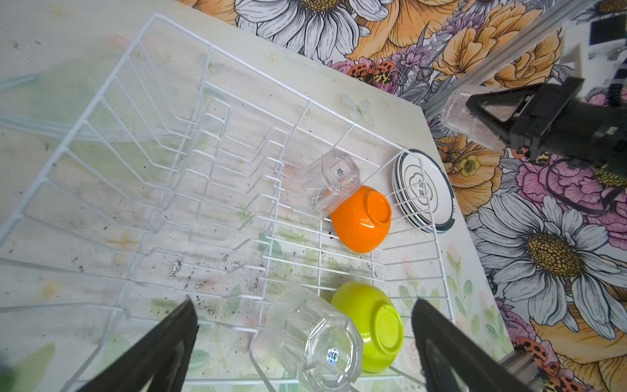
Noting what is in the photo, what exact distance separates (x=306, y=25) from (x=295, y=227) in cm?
44.3

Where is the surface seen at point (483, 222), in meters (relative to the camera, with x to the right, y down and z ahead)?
(0.548, 0.097, 0.674)

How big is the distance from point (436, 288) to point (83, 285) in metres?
0.581

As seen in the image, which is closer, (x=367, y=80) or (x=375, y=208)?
(x=375, y=208)

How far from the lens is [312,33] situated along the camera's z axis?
0.530 meters

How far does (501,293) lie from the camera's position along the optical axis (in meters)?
0.626

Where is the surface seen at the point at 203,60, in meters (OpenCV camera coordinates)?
(-0.185, -0.218, 0.399)

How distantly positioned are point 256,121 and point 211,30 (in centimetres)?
20.2

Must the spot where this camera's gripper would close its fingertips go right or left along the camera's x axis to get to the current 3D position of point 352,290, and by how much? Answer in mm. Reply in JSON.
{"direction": "right", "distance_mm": 67}

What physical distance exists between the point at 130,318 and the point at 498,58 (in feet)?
3.267

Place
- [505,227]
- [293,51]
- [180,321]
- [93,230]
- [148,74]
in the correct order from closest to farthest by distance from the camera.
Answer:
[180,321] → [93,230] → [148,74] → [293,51] → [505,227]

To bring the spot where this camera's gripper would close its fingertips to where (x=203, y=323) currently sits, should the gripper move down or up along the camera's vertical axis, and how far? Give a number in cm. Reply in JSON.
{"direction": "down", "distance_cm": 9.2}

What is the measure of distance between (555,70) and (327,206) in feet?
2.385

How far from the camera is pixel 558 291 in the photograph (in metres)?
0.535

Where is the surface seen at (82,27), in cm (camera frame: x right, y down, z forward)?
(-32.0, -21.6, 31.5)

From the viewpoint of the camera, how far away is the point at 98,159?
0.873ft

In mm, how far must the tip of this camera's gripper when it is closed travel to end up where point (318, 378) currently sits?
148

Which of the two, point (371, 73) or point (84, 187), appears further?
point (371, 73)

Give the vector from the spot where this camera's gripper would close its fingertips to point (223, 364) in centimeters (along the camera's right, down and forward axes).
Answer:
(-9.3, 13.8, 15.9)

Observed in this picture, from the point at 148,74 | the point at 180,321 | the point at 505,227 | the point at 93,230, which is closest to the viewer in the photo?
the point at 180,321

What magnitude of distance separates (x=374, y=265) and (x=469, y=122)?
271 millimetres

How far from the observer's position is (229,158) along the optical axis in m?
0.353

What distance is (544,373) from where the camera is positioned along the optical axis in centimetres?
54.6

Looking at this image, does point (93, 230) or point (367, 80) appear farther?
point (367, 80)

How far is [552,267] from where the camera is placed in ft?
1.794

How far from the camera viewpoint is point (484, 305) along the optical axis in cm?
54.1

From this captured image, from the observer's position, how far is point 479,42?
0.619 meters
